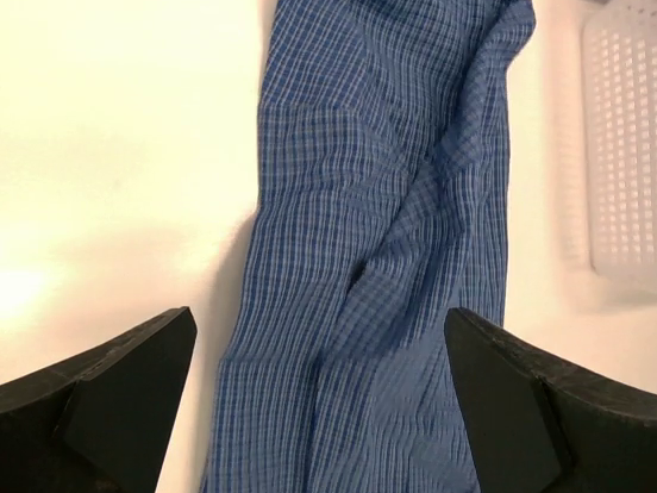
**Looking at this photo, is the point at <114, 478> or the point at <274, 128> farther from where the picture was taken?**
the point at <274, 128>

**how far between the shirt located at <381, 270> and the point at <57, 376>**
about 249 mm

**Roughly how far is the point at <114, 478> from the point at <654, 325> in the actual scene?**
about 629 mm

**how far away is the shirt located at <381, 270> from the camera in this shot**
about 321 mm

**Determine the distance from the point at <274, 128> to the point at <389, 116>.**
about 90 mm

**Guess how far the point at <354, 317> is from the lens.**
about 318 mm

